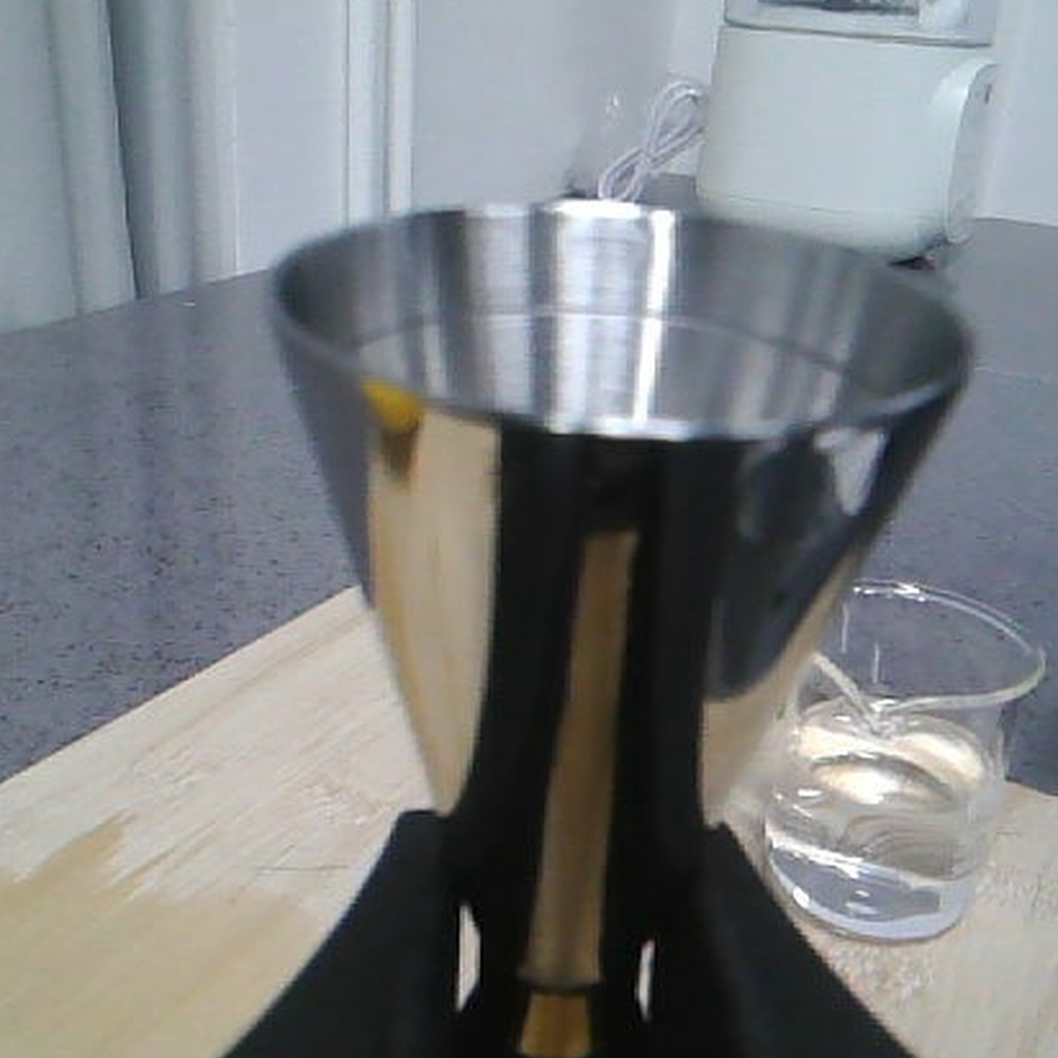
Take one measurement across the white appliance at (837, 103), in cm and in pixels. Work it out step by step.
True size ≈ 21.1 cm
Endpoints: (711, 85), (985, 126)
Apparent size = √((985 - 711)² + (126 - 85)²) = 277 px
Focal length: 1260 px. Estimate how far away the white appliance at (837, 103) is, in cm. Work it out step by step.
Depth = focal length · true size / apparent size = 1260 · 21.1 / 277 = 96.0 cm
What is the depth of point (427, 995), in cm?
8.1
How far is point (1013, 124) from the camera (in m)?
1.218
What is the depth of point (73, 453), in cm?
52.2
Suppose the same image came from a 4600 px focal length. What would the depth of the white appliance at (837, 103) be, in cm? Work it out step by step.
Depth = focal length · true size / apparent size = 4600 · 21.1 / 277 = 350.4 cm
